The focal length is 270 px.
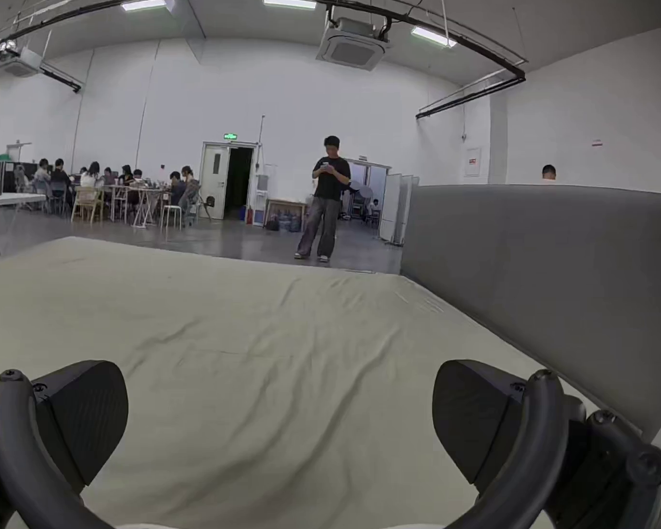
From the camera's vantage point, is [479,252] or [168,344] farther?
[479,252]

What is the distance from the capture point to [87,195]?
11.803ft

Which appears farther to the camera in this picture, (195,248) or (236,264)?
(195,248)

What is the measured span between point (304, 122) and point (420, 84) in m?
4.127

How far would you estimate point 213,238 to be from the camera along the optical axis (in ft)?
14.914

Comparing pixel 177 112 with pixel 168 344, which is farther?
pixel 177 112

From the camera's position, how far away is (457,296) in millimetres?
1062

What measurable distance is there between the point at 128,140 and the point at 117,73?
230.7 centimetres

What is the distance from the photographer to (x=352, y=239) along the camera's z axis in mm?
6934

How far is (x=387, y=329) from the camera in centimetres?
81.1

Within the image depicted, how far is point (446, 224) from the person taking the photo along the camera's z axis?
3.826ft

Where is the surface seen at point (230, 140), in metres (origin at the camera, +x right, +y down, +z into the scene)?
(-2.621, -3.335, 6.471)

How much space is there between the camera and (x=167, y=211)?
15.323 ft

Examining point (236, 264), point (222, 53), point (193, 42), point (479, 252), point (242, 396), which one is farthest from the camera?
point (222, 53)

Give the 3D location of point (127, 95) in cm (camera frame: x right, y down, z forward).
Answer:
(-566.0, -482.0, 525.8)

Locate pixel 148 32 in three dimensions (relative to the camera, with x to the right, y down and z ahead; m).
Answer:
(-4.779, -6.467, 4.508)

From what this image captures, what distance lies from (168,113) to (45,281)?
7.580 metres

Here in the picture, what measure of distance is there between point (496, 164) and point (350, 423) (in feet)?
29.022

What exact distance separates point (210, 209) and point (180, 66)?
4.388 metres

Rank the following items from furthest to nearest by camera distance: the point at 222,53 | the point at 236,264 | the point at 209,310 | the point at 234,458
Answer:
1. the point at 222,53
2. the point at 236,264
3. the point at 209,310
4. the point at 234,458

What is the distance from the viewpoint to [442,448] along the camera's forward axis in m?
0.373

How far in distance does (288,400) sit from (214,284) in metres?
0.609

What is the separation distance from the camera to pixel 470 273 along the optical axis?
99.9 centimetres
